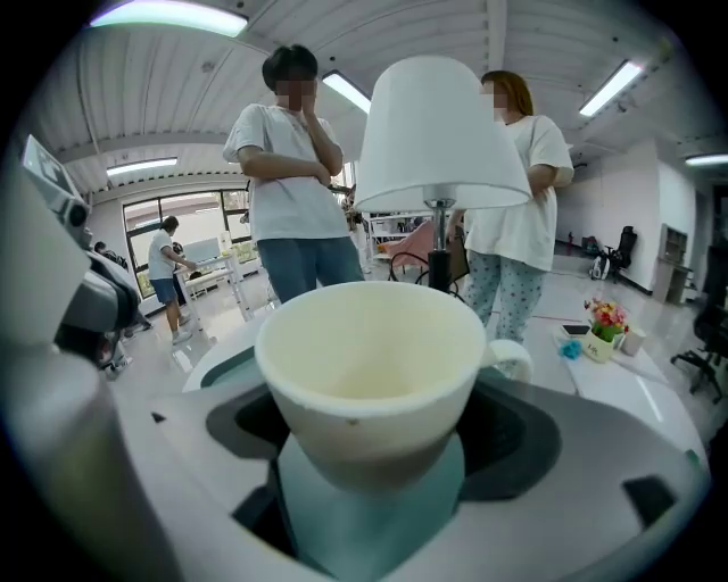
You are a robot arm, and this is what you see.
Tell me by how much the spot at pixel column 225, row 264 is farther from the camera than the spot at pixel column 327, row 251. Report lengths in meters.
=> Approx. 1.426 metres
The spot at pixel column 224, row 198: less than 2 metres from camera? Reply YES or NO.
=> NO
camera to the spot at pixel column 229, row 377 distance pls
Report lengths in meters.
=> Approx. 0.190 metres
How far is the spot at pixel column 375, row 366 from me, looking through this camera in meters?
=> Approx. 0.103 metres
